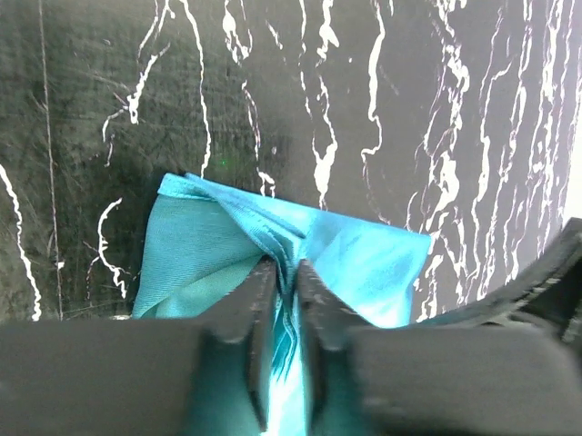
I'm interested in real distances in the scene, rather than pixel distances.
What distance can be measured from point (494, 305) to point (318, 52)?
0.472 ft

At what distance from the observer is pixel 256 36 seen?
0.162 meters

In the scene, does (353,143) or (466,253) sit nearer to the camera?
(353,143)

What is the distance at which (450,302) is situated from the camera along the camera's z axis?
0.974 ft

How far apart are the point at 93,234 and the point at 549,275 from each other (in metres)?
0.159

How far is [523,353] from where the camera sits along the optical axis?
0.033m

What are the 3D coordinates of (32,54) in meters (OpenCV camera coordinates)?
(-0.086, -0.056, 0.116)

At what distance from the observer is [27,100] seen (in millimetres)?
117

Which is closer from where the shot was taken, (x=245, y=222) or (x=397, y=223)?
(x=245, y=222)

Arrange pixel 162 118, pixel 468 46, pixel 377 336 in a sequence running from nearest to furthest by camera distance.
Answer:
1. pixel 377 336
2. pixel 162 118
3. pixel 468 46

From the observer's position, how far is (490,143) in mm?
299

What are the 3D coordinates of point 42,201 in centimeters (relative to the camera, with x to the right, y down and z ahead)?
(-8.8, -0.7, 12.4)

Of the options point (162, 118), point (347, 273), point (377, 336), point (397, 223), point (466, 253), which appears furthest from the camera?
point (466, 253)

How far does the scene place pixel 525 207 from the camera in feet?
1.173

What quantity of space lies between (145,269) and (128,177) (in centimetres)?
3.7

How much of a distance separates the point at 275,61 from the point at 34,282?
0.451 ft

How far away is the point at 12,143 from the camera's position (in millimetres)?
117

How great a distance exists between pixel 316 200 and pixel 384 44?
0.340ft

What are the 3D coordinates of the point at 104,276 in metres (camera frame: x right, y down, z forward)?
(-0.074, 0.022, 0.139)

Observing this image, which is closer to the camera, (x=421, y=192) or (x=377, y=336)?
(x=377, y=336)

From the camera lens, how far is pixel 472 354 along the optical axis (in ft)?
0.110

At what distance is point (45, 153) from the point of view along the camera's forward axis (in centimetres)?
12.2
